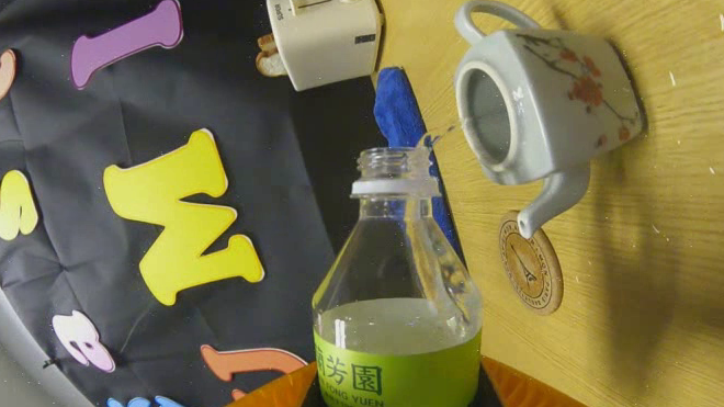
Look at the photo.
the lidless teapot @ (x=542, y=106) depth from viewpoint: 8.9 cm
the coaster @ (x=531, y=263) depth from viewpoint: 23.4 cm
point (x=373, y=123) depth from viewpoint: 60.2 cm
point (x=679, y=232) depth from viewpoint: 9.3 cm
point (x=686, y=270) depth from viewpoint: 9.0 cm
point (x=266, y=268) depth from viewpoint: 60.3 cm
point (x=315, y=116) z distance from camera: 59.3 cm
